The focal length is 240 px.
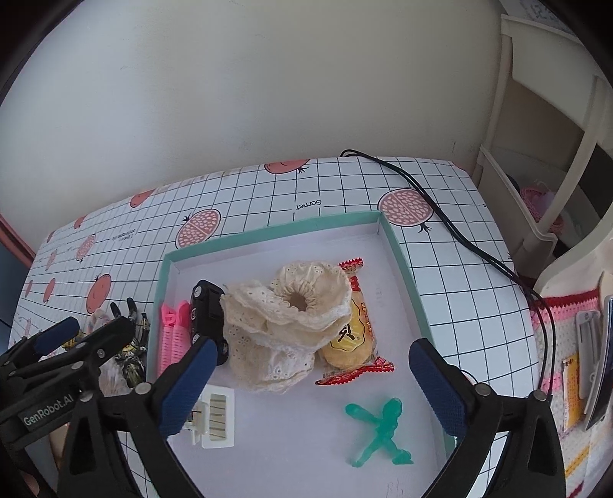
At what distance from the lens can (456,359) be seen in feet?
0.555

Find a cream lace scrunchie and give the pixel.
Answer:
(291, 318)

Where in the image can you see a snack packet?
(351, 337)

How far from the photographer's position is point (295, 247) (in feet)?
0.850

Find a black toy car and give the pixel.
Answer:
(207, 310)

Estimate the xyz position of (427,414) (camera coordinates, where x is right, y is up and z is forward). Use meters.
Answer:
(0.100, -0.126, 0.149)

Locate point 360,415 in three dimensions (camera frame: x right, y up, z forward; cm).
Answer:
(4.2, -12.0, 15.7)

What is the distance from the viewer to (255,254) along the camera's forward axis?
0.255 m

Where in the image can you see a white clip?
[217, 418]

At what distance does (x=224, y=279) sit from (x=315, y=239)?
0.352 feet

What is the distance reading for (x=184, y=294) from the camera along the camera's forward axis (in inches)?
8.85

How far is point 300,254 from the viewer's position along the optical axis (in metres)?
0.254

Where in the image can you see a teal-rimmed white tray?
(395, 248)

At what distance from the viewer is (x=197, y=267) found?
0.244 m

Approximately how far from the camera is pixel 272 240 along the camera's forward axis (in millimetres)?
253

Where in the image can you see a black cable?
(452, 230)

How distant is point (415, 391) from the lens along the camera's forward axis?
0.532 ft
